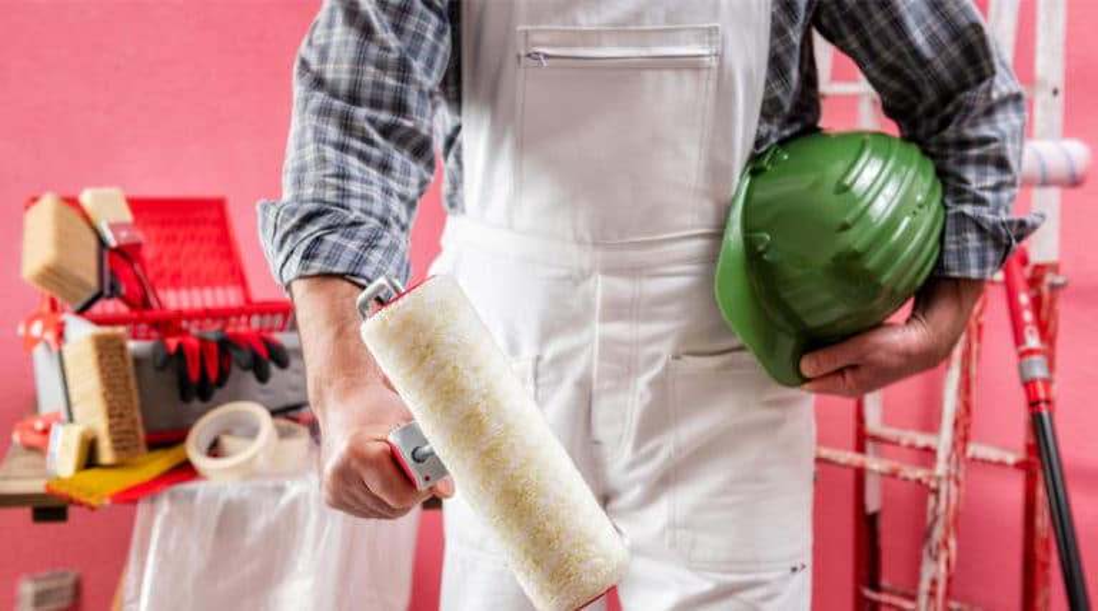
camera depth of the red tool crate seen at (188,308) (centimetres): 241
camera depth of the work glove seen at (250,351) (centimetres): 220
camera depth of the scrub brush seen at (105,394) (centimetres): 205
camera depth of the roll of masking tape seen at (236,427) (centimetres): 216
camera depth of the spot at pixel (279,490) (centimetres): 206
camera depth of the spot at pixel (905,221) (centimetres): 160
